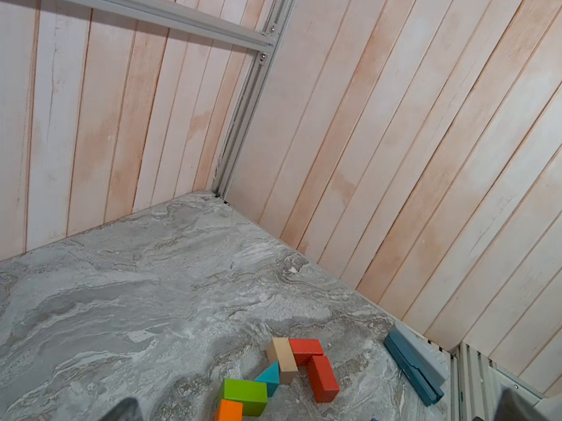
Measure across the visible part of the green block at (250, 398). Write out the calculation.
Real span ≈ 6.3 cm
Edge pixels: (219, 395), (267, 400)
Apparent span = √((267 − 219)² + (400 − 395)²) = 48 px
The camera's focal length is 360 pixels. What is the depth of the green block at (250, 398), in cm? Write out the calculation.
Distance = focal length × real span ÷ apparent span = 360 × 6.3 ÷ 48 = 47.2 cm
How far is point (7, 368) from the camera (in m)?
0.397
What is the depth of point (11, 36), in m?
0.392
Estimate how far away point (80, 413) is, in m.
0.394
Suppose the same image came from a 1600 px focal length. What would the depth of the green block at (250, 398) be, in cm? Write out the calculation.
Distance = focal length × real span ÷ apparent span = 1600 × 6.3 ÷ 48 = 210.0 cm
